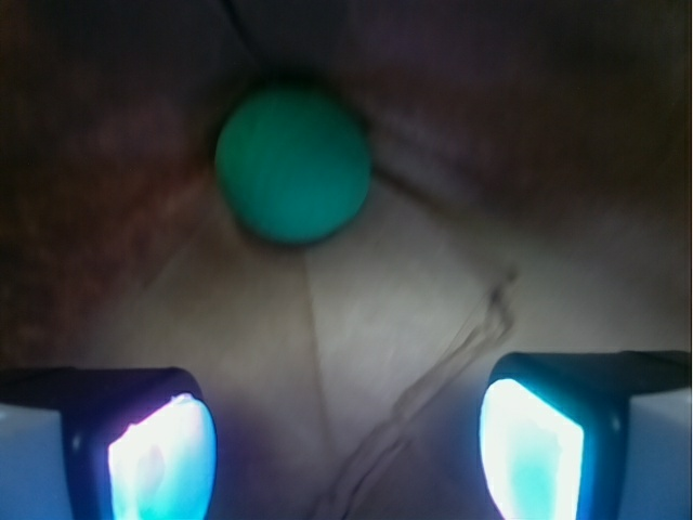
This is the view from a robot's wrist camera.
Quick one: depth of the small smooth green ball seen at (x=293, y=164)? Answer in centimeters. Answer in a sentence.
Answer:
Measured from the camera, the small smooth green ball seen at (x=293, y=164) is 8.6 centimeters away.
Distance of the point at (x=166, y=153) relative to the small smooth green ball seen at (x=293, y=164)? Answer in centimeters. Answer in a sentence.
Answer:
Measured in 3D, the distance from the small smooth green ball seen at (x=293, y=164) to the point at (x=166, y=153) is 3.7 centimeters.
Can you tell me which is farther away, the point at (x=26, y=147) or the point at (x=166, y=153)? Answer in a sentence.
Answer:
Of the point at (x=26, y=147) and the point at (x=166, y=153), the camera is farther from the point at (x=166, y=153).
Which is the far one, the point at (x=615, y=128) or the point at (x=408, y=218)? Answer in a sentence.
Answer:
As for the point at (x=615, y=128) and the point at (x=408, y=218), the farther away is the point at (x=408, y=218).
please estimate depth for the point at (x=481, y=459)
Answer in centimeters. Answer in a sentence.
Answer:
From the viewpoint of this photo, the point at (x=481, y=459) is 9.2 centimeters away.
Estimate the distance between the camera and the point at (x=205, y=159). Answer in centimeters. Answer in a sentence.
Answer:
The distance between the lens and the point at (x=205, y=159) is 10.5 centimeters.
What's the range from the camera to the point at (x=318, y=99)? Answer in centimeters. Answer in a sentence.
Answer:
The z-distance from the camera to the point at (x=318, y=99) is 9.0 centimeters.
